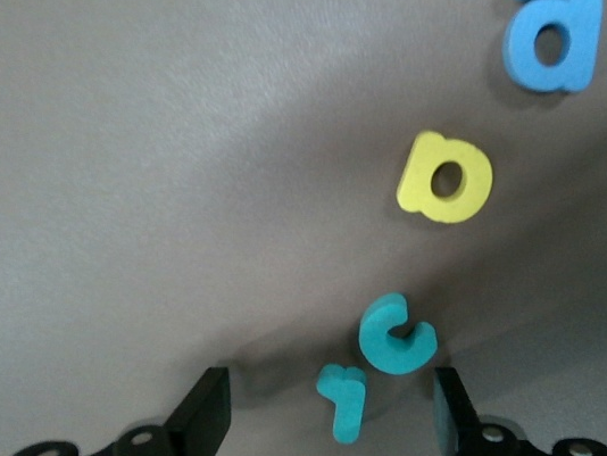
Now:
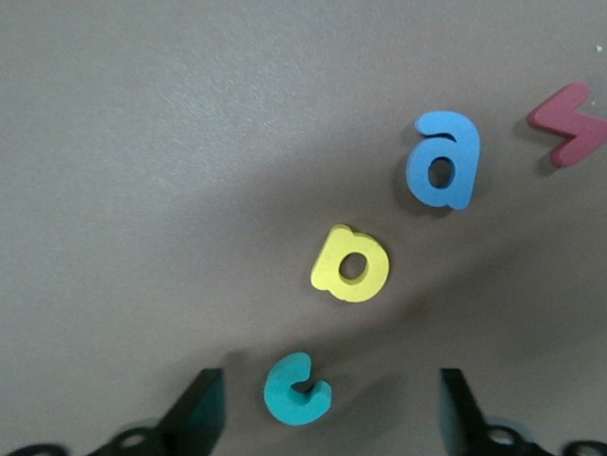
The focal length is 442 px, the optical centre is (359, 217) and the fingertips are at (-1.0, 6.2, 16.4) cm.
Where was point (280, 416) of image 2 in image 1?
[379, 365]
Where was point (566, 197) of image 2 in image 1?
out of view
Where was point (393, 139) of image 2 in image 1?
[483, 12]
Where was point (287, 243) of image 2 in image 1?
[364, 162]
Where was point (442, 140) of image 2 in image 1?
[550, 0]
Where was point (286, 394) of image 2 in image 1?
[384, 340]
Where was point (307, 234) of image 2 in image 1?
[387, 147]
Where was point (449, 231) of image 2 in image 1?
[565, 122]
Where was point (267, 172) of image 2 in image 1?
[331, 77]
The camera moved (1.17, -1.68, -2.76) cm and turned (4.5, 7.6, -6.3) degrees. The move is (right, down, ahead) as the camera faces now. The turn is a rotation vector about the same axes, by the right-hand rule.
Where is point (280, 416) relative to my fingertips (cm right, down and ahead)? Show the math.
Match in image 1: (379, 365)
Lens distortion: small
With the camera's turn undone = (379, 365) rotated by (-4.5, -7.6, 6.3) degrees = (301, 404)
Disparity in x = 301 - 280 = 21 px
Pixels from centre = 301 - 359 = -58 px
Depth = (focal length × move right - pixels from centre × move ahead) / disparity = (442 × 1.17 - (-58) × (-2.76)) / 21 = (517.14 - 160.08) / 21 = 357.06 / 21 = 17.0 cm
Right of the camera = (x - centre x) × depth / focal length = (280 - 359) × 17.0 / 442 = -3.0 cm
Down from the camera = (y - centre y) × depth / focal length = (416 - 217) × 17.0 / 442 = 7.7 cm
Offset = (right, down, depth) - fingertips = (-3.0, 7.7, 17.0) - (-1.0, 6.2, 16.4) = (-2.0, 1.5, 0.6) cm
Is that point where the fingertips would close? maybe
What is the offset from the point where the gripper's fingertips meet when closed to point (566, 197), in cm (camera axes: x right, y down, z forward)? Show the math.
Match in image 1: out of view, so can't triangulate
Depth by eye ≈ 16.9 cm
Right of the camera = (x - centre x) × depth / focal length = (566 - 359) × 16.9 / 442 = 7.9 cm
Down from the camera = (y - centre y) × depth / focal length = (197 - 217) × 16.9 / 442 = -0.8 cm
Offset = (right, down, depth) - fingertips = (7.9, -0.8, 16.9) - (-1.0, 6.2, 16.4) = (8.9, -7.0, 0.5) cm
Is that point where the fingertips would close? no
